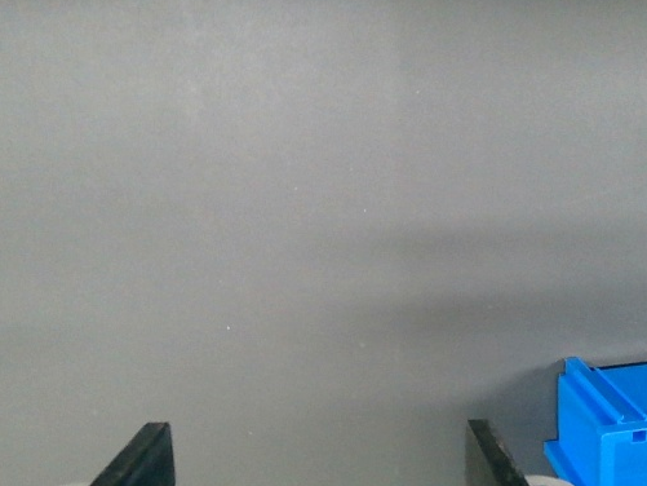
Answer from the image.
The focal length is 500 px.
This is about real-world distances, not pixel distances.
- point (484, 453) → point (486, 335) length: 48 cm
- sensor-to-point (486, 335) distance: 58 cm
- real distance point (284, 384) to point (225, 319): 11 cm
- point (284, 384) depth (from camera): 61 cm
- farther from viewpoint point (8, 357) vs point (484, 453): point (8, 357)
